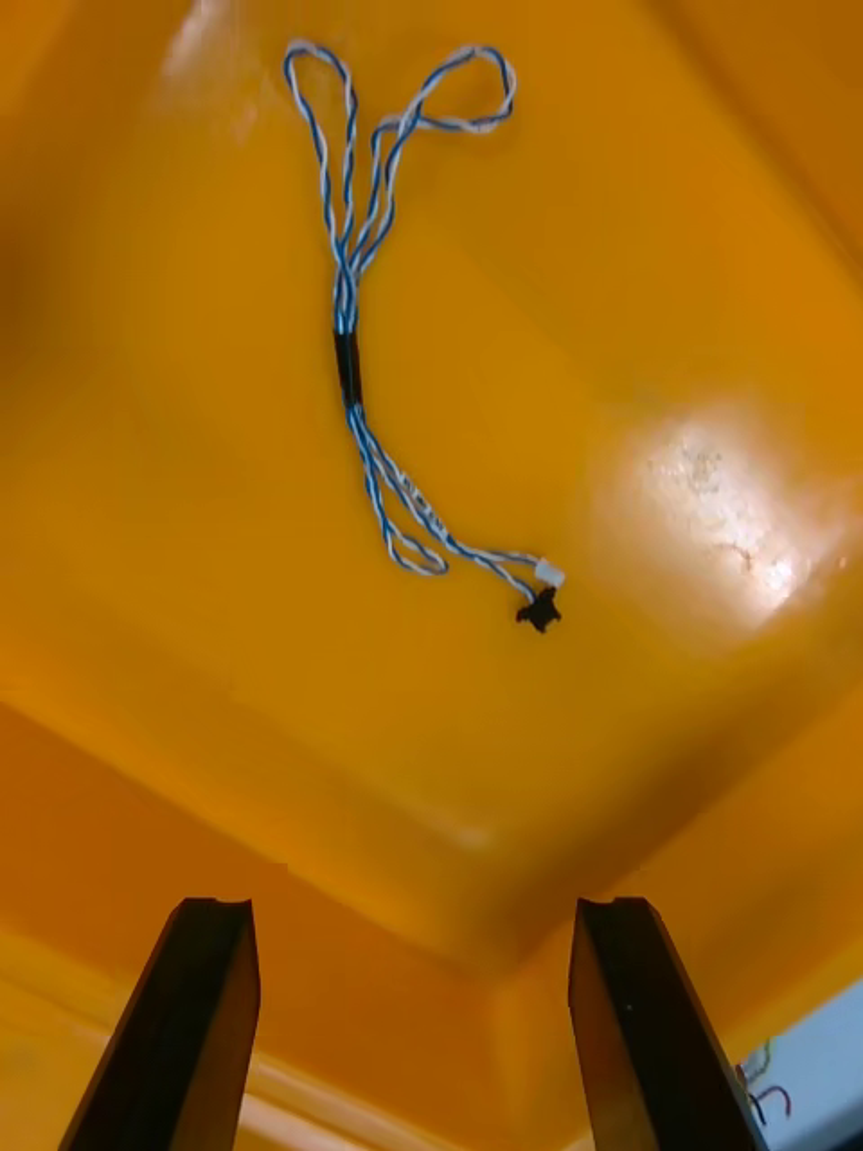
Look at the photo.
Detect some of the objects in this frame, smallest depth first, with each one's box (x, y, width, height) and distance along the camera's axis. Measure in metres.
blue white twisted cable: [282, 40, 281, 564]; 0.182 m
yellow plastic bin: [0, 0, 863, 1151]; 0.194 m

